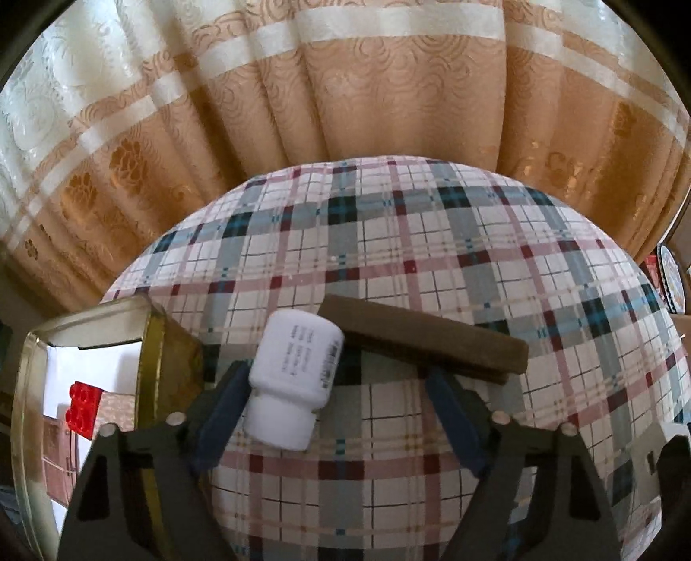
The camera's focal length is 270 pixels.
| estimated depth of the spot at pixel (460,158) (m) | 0.22 |
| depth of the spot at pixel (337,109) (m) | 0.20 |
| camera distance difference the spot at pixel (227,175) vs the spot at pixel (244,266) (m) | 0.11 |
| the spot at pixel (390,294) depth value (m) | 0.14 |
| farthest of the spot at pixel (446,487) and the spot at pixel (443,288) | spot at pixel (443,288) |
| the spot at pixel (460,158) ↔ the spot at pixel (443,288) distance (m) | 0.17 |
